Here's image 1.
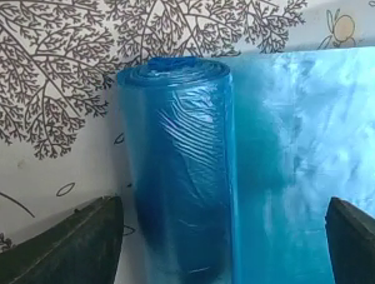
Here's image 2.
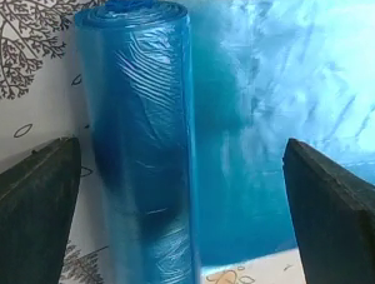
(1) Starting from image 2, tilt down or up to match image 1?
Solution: Up.
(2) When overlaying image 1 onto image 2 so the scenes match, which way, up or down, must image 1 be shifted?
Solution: Up.
